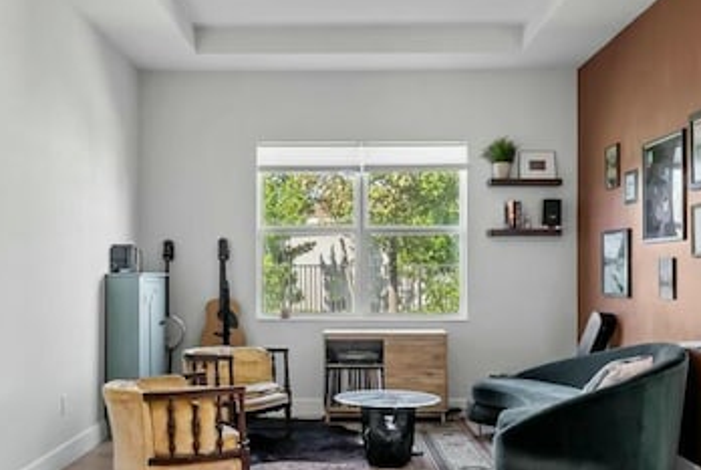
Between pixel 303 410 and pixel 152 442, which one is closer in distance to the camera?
pixel 152 442

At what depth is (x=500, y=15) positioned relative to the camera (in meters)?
6.75

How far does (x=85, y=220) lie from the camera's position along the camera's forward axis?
6026 mm

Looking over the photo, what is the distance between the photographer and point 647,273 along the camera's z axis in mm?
5836

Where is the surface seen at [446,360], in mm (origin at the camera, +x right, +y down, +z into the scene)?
(756, 990, 7209)

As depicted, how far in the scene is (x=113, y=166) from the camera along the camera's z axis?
6764mm

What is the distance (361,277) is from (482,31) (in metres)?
2.24

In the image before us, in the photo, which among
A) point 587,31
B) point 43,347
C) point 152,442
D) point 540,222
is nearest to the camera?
point 152,442

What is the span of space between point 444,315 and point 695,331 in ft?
9.55

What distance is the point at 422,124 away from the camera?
768cm

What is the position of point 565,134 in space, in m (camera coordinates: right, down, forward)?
(1.78, -0.84, 7.66)

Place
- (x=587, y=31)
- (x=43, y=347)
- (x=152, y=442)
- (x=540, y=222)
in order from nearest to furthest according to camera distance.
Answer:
(x=152, y=442), (x=43, y=347), (x=587, y=31), (x=540, y=222)

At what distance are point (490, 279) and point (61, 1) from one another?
4046mm

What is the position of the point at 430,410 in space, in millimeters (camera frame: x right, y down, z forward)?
(633, 1398, 7241)

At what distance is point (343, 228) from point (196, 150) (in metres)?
1.40

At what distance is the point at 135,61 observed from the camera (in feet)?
23.7

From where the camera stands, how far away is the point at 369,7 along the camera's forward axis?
649cm

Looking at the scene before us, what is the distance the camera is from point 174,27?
20.4 feet

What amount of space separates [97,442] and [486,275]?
3.40 m

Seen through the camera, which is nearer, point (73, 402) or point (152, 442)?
point (152, 442)

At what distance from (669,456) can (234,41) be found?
4333 millimetres

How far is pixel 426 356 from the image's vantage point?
7.19 meters

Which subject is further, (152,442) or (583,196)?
(583,196)
